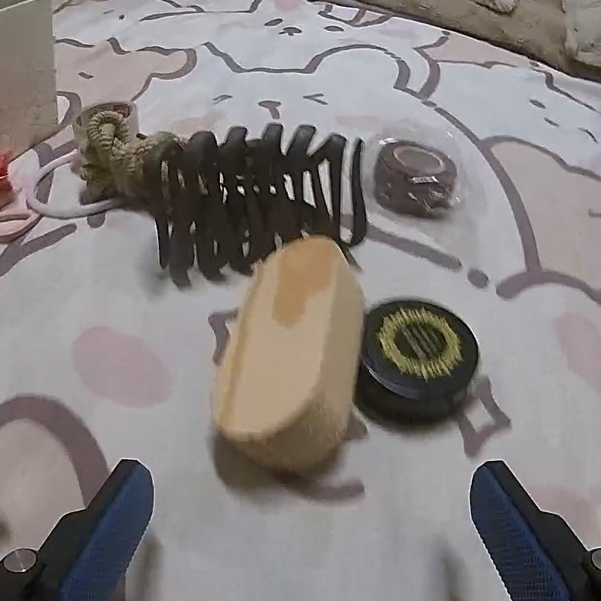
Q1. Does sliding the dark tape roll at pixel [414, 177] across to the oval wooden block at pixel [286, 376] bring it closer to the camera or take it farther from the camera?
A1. Closer.

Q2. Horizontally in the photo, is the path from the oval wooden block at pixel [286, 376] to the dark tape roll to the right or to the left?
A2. Right.

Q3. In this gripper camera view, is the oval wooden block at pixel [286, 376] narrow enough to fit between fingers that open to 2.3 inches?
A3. Yes.

